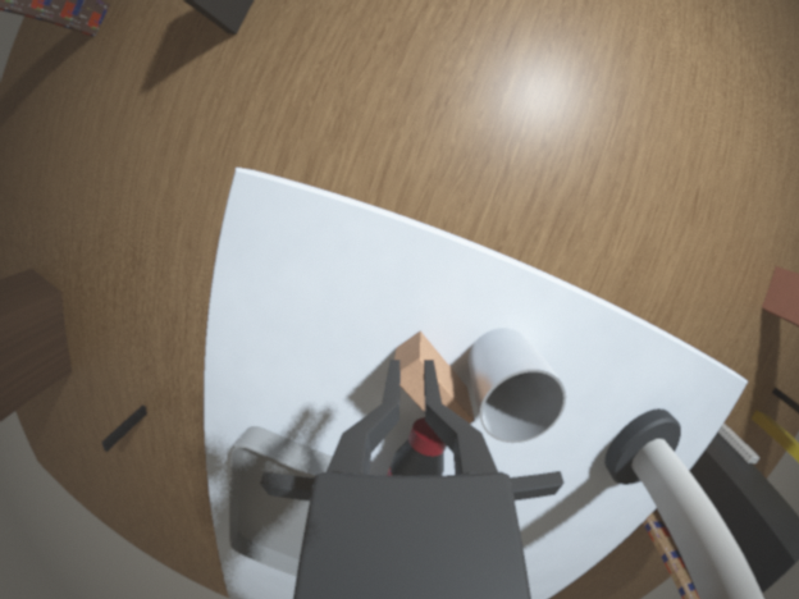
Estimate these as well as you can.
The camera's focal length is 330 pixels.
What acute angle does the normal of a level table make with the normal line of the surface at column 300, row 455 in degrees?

90

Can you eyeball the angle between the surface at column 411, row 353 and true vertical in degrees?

0

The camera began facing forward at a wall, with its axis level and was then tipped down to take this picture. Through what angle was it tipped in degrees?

73

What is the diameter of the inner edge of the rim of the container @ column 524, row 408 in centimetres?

4.9

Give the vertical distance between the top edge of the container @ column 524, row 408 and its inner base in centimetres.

6.3

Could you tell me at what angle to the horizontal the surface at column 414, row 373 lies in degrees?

1

